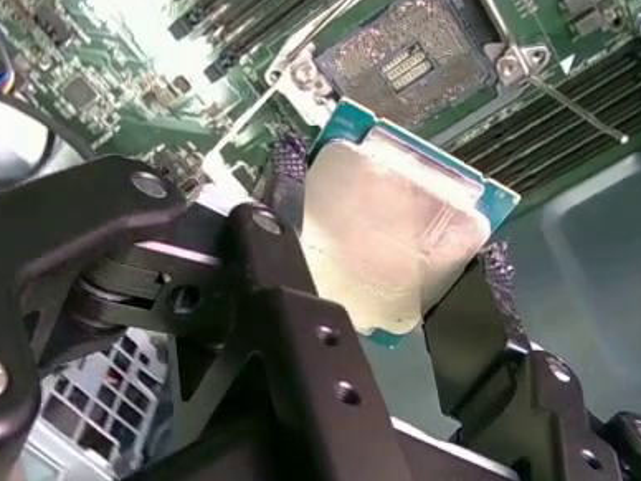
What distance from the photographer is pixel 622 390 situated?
206 mm

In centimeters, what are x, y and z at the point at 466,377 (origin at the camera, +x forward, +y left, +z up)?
(13.3, -3.0, -2.8)

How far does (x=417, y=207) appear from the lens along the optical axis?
14.1 cm

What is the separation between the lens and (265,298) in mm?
90

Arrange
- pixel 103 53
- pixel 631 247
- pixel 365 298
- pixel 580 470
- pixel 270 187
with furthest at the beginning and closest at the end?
pixel 103 53
pixel 631 247
pixel 365 298
pixel 270 187
pixel 580 470

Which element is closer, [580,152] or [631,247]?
[631,247]

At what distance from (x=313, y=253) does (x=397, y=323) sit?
0.028m

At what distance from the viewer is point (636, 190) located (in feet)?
0.921

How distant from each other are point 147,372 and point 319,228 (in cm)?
24.9

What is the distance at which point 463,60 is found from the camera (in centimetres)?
27.3

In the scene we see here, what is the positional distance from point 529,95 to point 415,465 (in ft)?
0.760

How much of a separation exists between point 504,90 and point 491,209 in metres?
0.153

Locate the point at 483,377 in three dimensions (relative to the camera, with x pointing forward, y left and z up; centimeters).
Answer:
(12.9, -3.2, -2.7)

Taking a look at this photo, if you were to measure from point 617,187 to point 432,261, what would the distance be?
17.9 cm

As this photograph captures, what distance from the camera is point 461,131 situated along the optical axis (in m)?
0.290

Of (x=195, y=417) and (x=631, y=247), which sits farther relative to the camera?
(x=631, y=247)

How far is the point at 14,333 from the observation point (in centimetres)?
6.8

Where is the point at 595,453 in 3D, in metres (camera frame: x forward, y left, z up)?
(0.095, -0.041, -0.032)

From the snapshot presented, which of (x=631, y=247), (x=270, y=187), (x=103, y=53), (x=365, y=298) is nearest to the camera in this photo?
(x=270, y=187)

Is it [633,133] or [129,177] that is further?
[633,133]

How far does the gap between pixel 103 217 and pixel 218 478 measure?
42 mm

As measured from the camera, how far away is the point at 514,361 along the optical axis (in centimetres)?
12.4

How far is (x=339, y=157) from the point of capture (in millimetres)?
137
